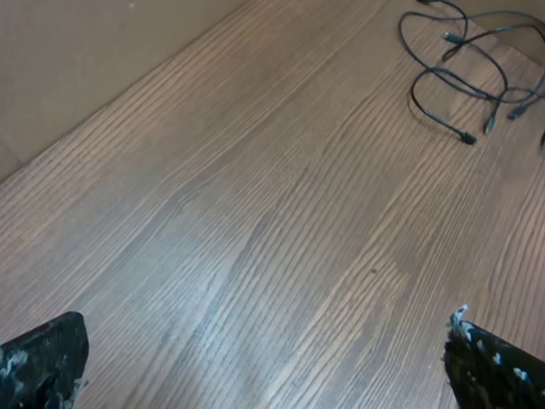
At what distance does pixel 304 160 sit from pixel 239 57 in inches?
7.80

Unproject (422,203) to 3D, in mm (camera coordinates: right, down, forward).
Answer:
(211, -1, 516)

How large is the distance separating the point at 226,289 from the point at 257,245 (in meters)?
0.063

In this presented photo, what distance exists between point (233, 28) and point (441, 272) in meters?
0.475

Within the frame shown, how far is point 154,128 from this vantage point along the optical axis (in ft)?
1.591

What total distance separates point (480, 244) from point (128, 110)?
1.679 ft

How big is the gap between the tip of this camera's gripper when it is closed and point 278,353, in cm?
33.2

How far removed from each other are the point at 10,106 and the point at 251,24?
376mm

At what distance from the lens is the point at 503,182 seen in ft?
1.841

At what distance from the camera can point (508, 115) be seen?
623 mm

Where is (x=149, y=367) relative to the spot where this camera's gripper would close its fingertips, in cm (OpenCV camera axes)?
(-12.4, 13.2, 27.7)

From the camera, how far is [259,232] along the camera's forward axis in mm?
454

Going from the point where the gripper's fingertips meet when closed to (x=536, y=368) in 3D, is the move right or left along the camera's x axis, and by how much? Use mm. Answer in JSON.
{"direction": "right", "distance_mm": 50}

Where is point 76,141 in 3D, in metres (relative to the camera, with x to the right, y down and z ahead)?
(-0.244, -0.078, 0.457)

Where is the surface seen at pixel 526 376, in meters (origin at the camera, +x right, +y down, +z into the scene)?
(0.047, 0.032, 0.067)

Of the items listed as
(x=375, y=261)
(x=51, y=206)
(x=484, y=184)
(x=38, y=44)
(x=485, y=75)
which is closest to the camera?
(x=38, y=44)

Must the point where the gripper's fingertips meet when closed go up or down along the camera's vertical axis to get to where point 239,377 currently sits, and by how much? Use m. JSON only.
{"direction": "down", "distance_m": 0.147}

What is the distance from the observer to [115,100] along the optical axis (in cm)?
49.1

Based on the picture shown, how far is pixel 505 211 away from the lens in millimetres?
539

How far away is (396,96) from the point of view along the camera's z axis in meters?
0.592

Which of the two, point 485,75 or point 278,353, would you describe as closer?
point 278,353

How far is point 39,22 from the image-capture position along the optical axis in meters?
0.341

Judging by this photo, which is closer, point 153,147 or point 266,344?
point 266,344

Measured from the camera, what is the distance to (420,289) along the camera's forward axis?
46.3cm

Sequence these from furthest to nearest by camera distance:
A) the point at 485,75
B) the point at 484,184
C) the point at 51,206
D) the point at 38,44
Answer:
the point at 485,75 → the point at 484,184 → the point at 51,206 → the point at 38,44

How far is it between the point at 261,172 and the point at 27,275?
29.0cm

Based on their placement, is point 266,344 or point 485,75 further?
point 485,75
